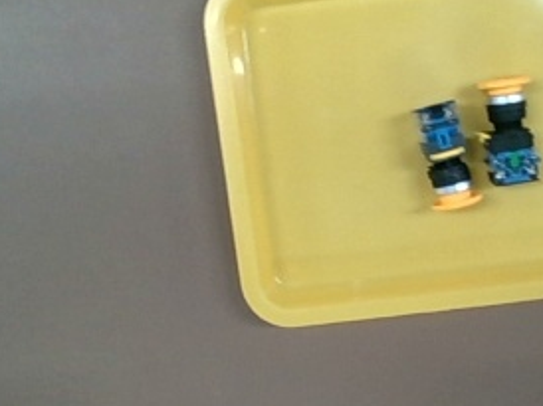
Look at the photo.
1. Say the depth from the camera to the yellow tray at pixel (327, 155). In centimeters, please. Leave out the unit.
59.4
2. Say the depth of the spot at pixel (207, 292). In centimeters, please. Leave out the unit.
61.5
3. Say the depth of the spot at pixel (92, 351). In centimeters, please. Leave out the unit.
62.8
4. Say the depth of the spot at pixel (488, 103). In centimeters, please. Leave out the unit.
55.6
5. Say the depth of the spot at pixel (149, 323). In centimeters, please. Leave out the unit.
62.1
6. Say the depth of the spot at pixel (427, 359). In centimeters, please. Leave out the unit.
60.6
